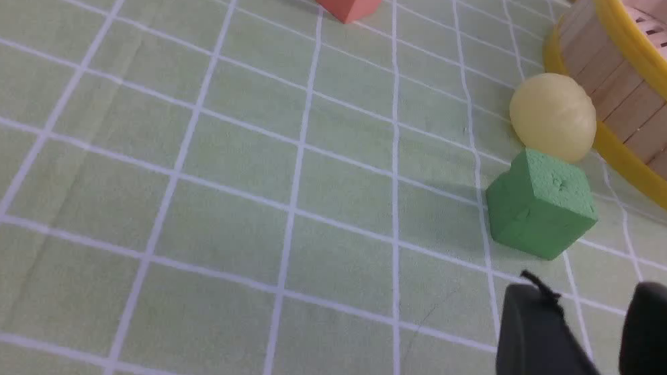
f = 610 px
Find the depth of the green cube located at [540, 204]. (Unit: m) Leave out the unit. 0.27
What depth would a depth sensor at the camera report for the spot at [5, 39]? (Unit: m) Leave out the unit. 0.24
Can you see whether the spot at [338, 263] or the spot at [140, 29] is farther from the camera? spot at [140, 29]
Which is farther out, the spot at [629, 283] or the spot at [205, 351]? spot at [629, 283]
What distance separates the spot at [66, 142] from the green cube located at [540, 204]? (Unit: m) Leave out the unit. 0.20
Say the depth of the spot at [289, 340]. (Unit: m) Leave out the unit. 0.21
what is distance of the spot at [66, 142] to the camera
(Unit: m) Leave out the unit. 0.23
